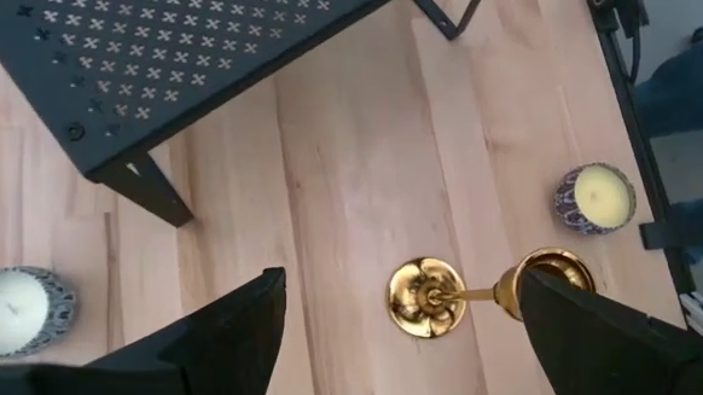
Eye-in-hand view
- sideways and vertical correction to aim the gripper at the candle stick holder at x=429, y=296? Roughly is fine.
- Right by 37 millimetres, down by 113 millimetres.
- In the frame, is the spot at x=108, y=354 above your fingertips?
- No.
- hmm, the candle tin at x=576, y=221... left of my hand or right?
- Right.
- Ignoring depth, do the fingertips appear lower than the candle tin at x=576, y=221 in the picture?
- Yes.
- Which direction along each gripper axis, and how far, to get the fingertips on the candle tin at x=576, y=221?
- Right by 165 millimetres, down by 59 millimetres, forward by 218 millimetres.
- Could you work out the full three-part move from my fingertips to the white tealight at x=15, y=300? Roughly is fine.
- Left by 254 millimetres, down by 85 millimetres, forward by 132 millimetres.
